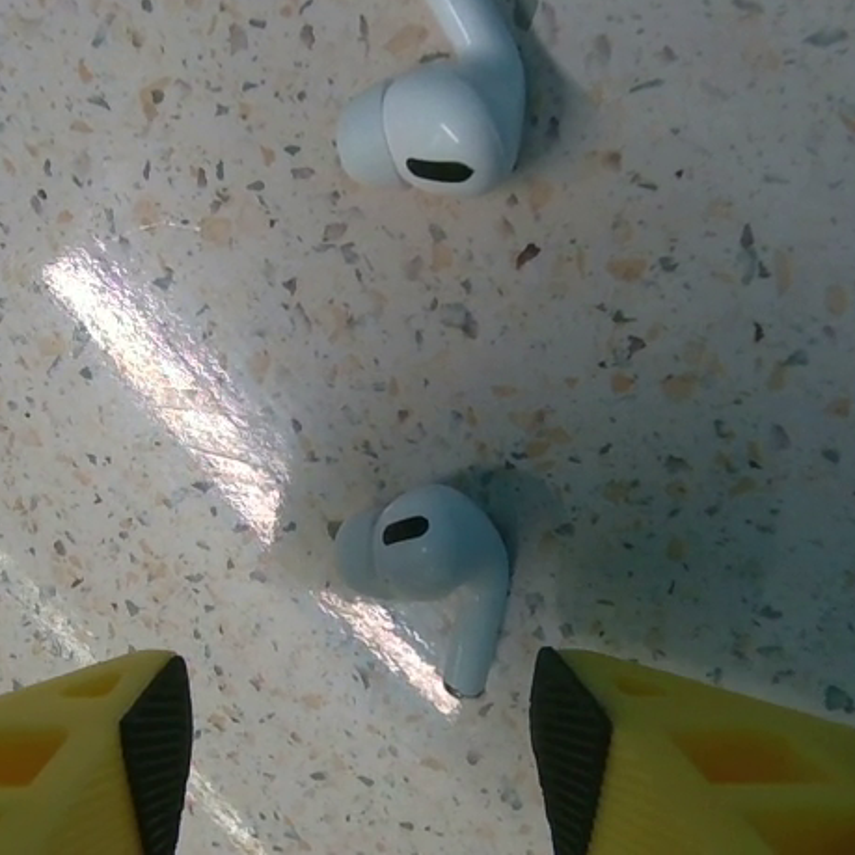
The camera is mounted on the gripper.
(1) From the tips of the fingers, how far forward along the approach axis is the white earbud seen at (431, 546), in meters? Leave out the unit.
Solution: 0.006
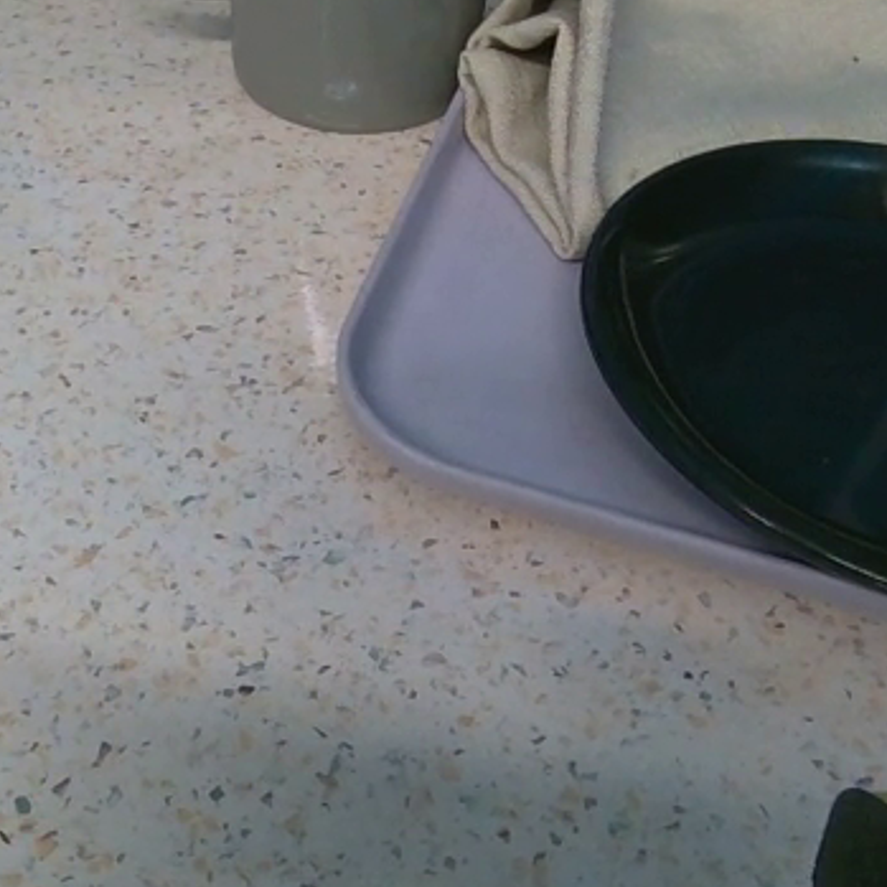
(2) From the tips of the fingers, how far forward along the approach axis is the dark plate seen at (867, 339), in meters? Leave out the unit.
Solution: 0.149
